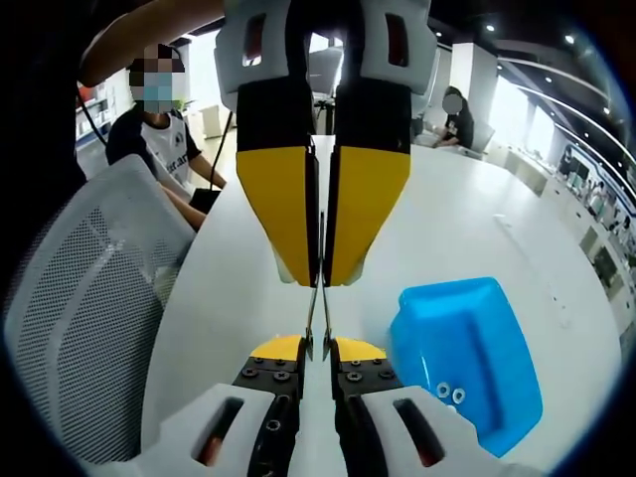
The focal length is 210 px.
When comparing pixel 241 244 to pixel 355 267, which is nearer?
pixel 355 267

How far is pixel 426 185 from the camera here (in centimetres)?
41.4

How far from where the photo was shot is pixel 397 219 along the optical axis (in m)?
0.311

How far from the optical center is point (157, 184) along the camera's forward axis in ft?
0.688

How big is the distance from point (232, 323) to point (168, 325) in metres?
0.075

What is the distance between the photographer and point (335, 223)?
0.062 metres

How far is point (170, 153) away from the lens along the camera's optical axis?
0.569 metres

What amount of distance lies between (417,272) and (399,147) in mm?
215

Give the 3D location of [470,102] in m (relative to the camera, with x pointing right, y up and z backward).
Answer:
(2.664, 2.494, -2.366)

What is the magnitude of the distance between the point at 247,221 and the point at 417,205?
0.946 feet

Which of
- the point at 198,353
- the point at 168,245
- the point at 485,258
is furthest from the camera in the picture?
the point at 485,258

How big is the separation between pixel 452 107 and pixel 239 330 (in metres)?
2.464

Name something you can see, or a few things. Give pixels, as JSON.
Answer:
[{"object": "thin tweezers", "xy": [320, 278]}]

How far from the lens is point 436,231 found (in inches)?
11.58

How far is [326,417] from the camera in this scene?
12.1 cm

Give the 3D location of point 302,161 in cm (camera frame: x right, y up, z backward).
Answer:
(-0.5, 2.2, -5.3)

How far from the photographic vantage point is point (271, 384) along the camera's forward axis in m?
0.062

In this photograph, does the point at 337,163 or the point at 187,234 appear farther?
the point at 187,234
